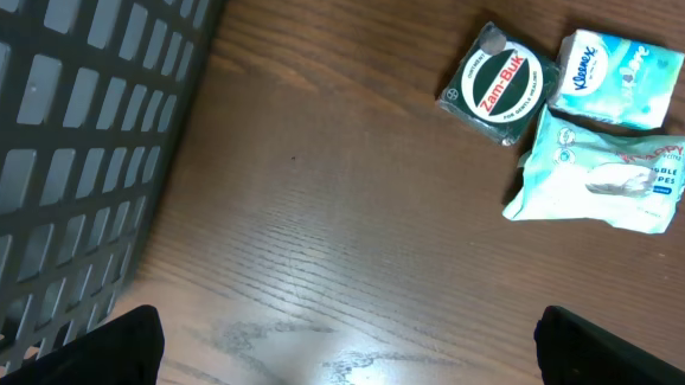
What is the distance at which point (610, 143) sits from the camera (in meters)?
0.263

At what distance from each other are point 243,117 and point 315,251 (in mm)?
121

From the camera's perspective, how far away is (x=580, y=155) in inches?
10.21

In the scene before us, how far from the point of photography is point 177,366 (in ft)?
1.069

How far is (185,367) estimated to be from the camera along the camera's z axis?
0.325 meters

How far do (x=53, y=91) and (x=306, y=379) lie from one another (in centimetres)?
27.2

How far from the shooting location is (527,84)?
0.265 metres

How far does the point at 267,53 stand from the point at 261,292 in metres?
0.190

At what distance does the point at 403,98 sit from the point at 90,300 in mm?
253

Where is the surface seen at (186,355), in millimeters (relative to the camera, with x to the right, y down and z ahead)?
(-132, 139, 324)

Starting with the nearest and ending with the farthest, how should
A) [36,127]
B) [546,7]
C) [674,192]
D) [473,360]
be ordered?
[36,127], [674,192], [546,7], [473,360]

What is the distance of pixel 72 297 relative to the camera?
0.712 ft

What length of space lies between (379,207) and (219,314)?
0.524 ft

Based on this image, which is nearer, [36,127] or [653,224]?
[36,127]

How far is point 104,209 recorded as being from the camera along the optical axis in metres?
0.217

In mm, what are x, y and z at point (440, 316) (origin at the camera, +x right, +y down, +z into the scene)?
(78, 100, 307)

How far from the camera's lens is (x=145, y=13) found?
18.6cm

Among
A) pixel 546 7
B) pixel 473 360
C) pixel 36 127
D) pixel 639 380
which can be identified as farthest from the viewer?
pixel 473 360

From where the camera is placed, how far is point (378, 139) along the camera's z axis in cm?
29.9

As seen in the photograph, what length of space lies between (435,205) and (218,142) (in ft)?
0.585

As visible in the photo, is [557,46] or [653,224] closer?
[653,224]

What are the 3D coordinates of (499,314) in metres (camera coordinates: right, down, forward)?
(0.125, 0.097, 0.304)
